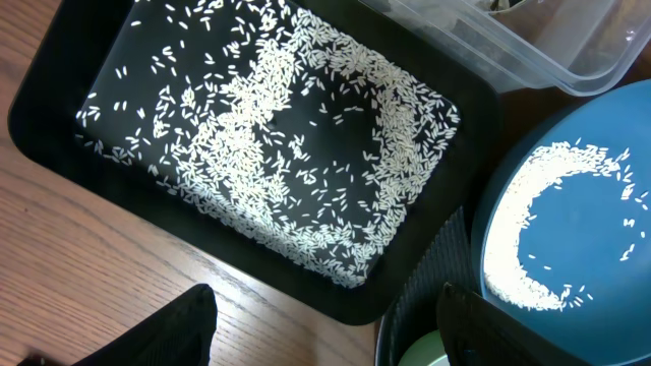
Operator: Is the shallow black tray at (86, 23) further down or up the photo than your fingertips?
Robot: The shallow black tray at (86, 23) is further up in the photo.
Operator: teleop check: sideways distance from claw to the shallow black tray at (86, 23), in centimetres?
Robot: 15.7cm to the left, roughly.
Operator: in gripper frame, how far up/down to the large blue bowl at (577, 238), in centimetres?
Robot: The gripper should go 8.3cm down.
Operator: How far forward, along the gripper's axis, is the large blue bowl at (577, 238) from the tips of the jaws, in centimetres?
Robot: 14.7cm or so.
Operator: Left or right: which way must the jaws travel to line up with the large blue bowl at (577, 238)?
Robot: Going by the photo, right.
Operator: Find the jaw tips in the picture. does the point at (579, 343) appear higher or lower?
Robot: The point at (579, 343) is lower in the picture.
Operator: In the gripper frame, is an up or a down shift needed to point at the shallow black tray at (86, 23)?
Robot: You'd move up.
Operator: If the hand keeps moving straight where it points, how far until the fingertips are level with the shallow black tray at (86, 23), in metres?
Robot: 0.165m in the pointing direction.
